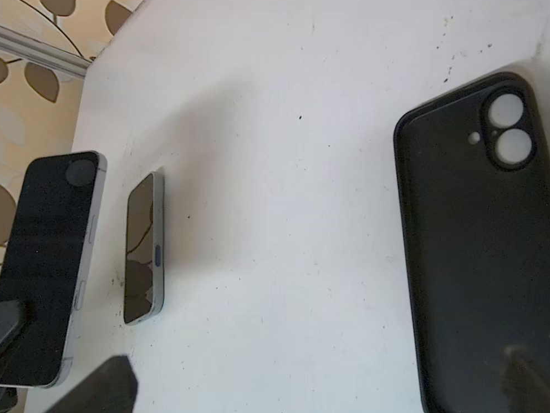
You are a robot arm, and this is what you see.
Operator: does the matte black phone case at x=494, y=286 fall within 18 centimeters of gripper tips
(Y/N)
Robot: Y
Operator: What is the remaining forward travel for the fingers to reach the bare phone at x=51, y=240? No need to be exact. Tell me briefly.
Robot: That'd be 15 centimeters.
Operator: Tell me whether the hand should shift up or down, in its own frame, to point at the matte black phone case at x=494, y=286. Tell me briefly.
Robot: You'd move down.
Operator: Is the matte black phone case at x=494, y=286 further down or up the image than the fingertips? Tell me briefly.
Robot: In the image, the matte black phone case at x=494, y=286 appears further up.
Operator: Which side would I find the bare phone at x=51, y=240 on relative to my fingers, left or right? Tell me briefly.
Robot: Confirmed: left.
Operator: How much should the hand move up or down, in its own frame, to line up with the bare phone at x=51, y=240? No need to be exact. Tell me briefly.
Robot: Shift 7 centimeters down.
